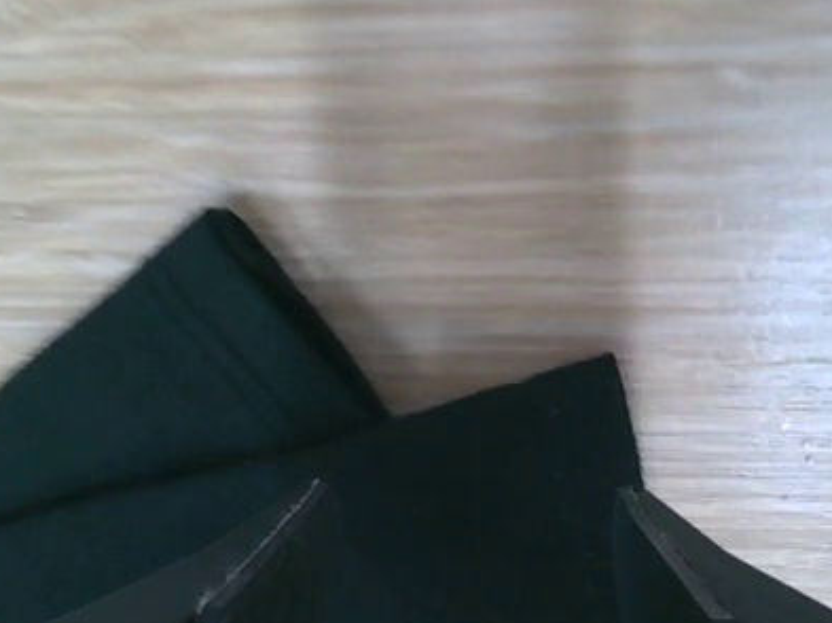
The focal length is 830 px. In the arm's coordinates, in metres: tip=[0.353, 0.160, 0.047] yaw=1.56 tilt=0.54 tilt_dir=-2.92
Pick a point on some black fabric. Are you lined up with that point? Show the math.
Black fabric: at (200, 395)
Where the gripper would land: (489, 438)
Error right in the picture: about -0.063 m
Error up in the picture: about 0.007 m
Picture right, in the arm's axes = (cos(yaw), sin(yaw)) = (cos(1.56), sin(1.56)) = (0.011, 1.000)
Picture up, in the arm's axes = (-sin(yaw), cos(yaw)) = (-1.000, 0.011)
Move = error right * picture right + error up * picture up = -0.063 * (0.011, 1.000) + 0.007 * (-1.000, 0.011) = (-0.008, -0.063) m
New position = tip + move = (0.353, 0.160) + (-0.008, -0.063) = (0.345, 0.097) m
Distance to move = sqrt((-0.008)^2 + (-0.063)^2) = 0.064 m
Lined up (within 0.02 m)? 0.064 >= 0.02, so no
